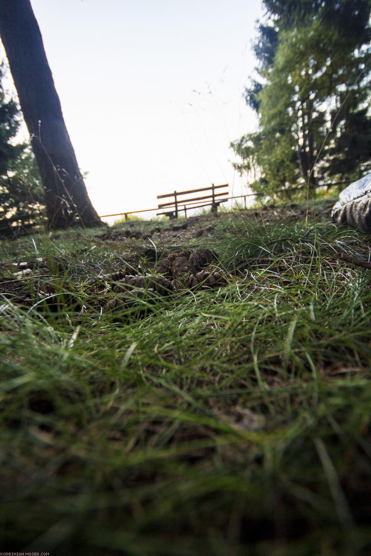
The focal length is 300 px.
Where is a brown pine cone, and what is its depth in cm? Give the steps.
Location: (144, 283)
Endpoints: (116, 283), (172, 284)
Span in the image = sqrt((172 - 116)^2 + (284 - 283)^2) = 56 px
True span ≈ 10.0 cm
Distance = focal length * true span / span in the image = 300 * 10.0 / 56 = 53.6 cm
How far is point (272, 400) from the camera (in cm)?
28.4
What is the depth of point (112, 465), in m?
0.230
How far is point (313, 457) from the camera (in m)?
0.235
